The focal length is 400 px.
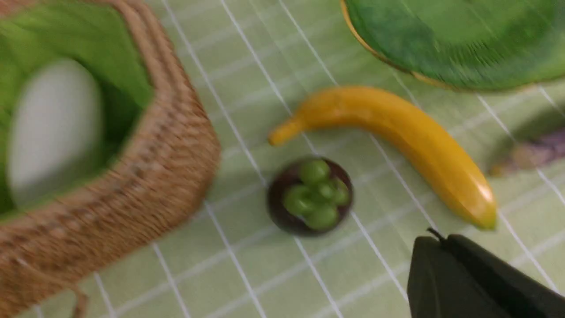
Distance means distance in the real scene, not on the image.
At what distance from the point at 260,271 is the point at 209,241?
44 millimetres

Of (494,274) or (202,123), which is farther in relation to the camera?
(202,123)

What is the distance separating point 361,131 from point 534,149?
0.419 ft

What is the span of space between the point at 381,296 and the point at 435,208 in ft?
0.256

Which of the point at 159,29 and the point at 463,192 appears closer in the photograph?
the point at 159,29

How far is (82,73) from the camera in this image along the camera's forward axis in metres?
0.280

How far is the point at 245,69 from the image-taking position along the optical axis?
34.8 cm

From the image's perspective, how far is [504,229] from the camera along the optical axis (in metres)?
0.301

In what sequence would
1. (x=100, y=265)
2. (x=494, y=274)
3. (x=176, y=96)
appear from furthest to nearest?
1. (x=100, y=265)
2. (x=176, y=96)
3. (x=494, y=274)

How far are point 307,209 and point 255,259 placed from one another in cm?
6.5

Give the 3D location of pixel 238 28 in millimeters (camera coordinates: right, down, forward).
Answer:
(-43, -123, 362)

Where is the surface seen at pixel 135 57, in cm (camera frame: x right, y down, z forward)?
(-8.5, -6.0, 22.6)

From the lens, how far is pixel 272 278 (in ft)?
0.953

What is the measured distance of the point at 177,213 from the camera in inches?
10.75

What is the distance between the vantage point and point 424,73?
1.018 feet

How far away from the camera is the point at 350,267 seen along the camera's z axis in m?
0.292

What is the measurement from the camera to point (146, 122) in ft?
0.668

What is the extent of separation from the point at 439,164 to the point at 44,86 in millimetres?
272

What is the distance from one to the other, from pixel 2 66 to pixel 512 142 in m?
0.381

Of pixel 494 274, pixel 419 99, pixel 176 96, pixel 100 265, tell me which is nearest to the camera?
pixel 494 274

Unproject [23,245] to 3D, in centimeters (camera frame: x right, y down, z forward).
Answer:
(-12.5, 3.9, 19.1)

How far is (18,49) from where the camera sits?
26.4cm
